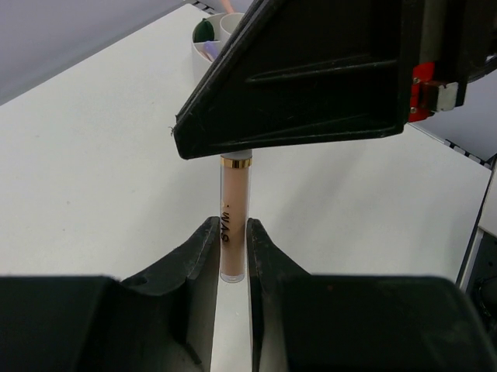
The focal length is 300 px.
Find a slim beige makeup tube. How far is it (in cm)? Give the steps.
Pixel: (235, 209)
Edge pixels: (220, 215), (247, 216)
Apparent size = sqrt((247 - 220)^2 + (216 - 215)^2) = 27 px
True size ≈ 1.3 cm
Depth = focal length * true size / apparent size = 300 * 1.3 / 27 = 14.4 cm
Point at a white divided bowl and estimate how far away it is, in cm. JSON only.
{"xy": [199, 63], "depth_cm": 45.3}
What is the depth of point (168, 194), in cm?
42.3
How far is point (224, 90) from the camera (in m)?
0.103
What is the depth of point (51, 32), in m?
0.506
